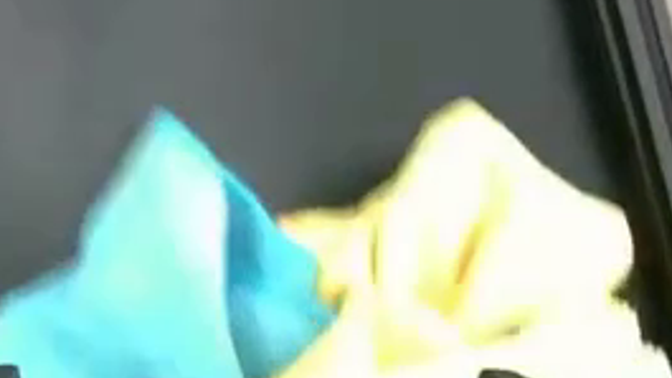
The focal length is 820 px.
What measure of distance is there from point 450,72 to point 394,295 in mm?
113

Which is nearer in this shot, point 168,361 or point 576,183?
point 168,361

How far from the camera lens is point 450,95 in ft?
1.04

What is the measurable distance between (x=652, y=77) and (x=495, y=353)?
0.16 meters

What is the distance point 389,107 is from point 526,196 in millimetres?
80

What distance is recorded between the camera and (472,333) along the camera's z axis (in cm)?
22.9

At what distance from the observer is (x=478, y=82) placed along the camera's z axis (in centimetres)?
32.2

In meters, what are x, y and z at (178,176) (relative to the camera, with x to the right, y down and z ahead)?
(-0.044, -0.004, 0.229)

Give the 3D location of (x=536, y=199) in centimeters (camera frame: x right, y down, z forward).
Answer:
(5.3, 0.3, 24.2)

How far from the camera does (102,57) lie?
272mm

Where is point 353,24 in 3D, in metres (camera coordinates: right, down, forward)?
(0.005, -0.058, 0.307)

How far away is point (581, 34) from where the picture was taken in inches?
13.37

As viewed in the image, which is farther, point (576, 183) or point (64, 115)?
point (576, 183)

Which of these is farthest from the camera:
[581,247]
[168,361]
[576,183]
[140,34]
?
[576,183]

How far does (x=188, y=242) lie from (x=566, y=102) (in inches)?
6.81

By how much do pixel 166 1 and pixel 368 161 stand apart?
9.0 centimetres

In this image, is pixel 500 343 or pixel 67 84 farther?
pixel 67 84

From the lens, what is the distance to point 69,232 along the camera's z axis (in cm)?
26.0

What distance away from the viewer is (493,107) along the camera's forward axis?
0.32m

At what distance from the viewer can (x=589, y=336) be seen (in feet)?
0.73

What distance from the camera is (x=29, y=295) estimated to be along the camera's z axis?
0.794 feet

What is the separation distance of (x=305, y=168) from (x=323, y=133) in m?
0.01

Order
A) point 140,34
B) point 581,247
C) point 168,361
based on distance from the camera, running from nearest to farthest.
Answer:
point 168,361 → point 581,247 → point 140,34
